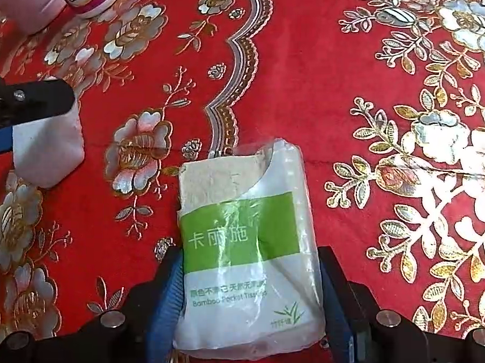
the tissue pack @ column 246, row 248 width estimate - 5 centimeters.
shallower of the tissue pack @ column 246, row 248 and the block @ column 47, row 151 - The tissue pack.
